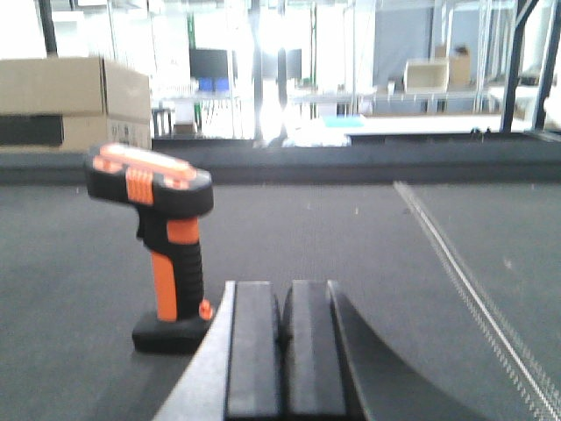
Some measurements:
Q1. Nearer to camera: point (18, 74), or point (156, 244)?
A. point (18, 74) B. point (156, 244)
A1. B.

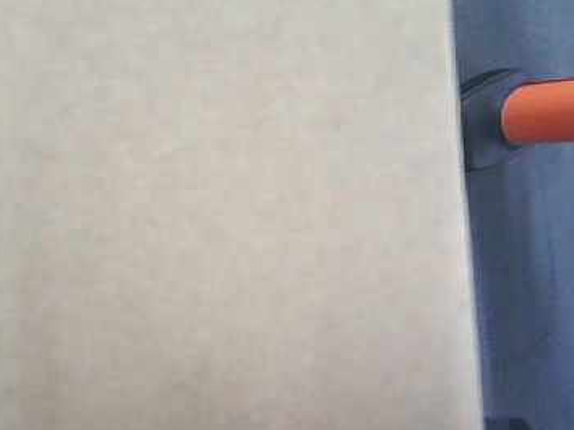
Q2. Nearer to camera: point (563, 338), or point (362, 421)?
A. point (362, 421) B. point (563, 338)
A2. A.

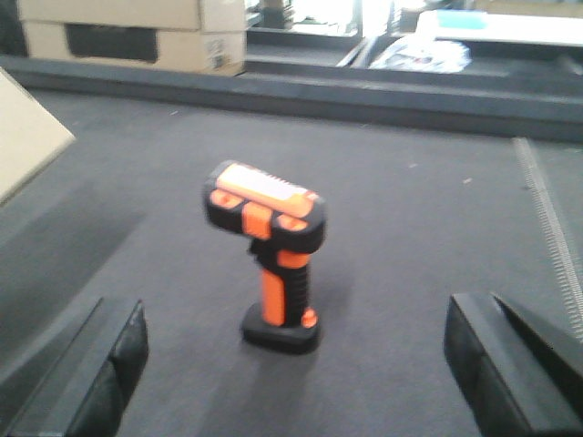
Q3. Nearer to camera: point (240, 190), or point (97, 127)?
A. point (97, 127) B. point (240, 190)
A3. B.

